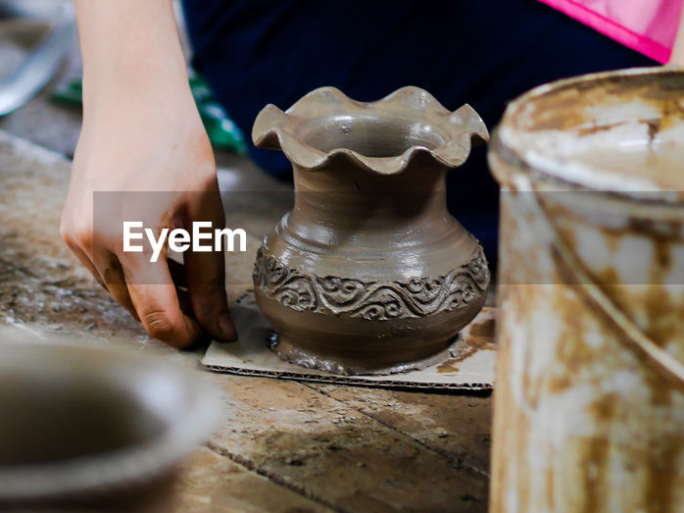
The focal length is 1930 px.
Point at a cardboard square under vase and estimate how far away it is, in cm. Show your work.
Pixel: (433, 375)
Edges: (208, 350), (493, 365)
Size in the image = sqrt((493 - 208)^2 + (365 - 350)^2) = 285 px
Real size: about 14.9 cm
Depth = focal length * real size / size in the image = 1930 * 14.9 / 285 = 100.9 cm
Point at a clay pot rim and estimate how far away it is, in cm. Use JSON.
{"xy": [9, 476], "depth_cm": 63.6}
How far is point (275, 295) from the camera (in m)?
0.980
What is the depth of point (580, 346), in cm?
74.4
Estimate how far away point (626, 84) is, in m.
0.802
